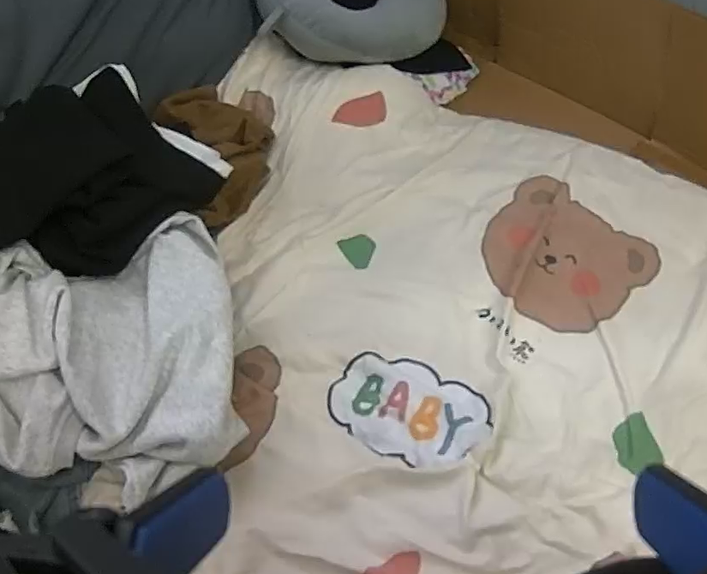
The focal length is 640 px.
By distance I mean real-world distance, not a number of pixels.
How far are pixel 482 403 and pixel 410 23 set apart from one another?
565 millimetres

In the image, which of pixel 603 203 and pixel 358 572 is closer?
pixel 358 572

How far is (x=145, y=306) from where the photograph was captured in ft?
2.125

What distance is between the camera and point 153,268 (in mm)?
653

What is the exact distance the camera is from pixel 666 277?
658mm

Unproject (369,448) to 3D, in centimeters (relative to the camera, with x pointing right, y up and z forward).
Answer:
(1.4, -15.2, 58.8)

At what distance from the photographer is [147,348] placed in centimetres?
60.4

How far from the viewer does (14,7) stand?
2.186ft

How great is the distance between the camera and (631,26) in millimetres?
740

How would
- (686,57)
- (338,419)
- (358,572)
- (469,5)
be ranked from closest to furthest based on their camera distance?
(358,572) < (338,419) < (686,57) < (469,5)

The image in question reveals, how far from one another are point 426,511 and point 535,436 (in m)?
0.128

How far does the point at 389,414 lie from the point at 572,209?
342mm

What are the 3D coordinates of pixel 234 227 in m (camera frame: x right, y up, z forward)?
(-0.147, 0.074, 0.773)

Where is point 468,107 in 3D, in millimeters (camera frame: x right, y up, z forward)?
(167, 271, 916)

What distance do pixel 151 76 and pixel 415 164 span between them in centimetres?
38.6

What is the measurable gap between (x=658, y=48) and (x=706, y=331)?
1.271 feet

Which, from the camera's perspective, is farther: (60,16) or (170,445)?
(60,16)

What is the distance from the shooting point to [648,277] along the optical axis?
662mm

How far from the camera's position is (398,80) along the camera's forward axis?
2.840 ft

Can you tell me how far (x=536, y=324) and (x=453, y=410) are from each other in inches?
5.32

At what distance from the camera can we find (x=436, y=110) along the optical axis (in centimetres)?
88.0

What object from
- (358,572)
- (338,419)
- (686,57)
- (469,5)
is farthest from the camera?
(469,5)
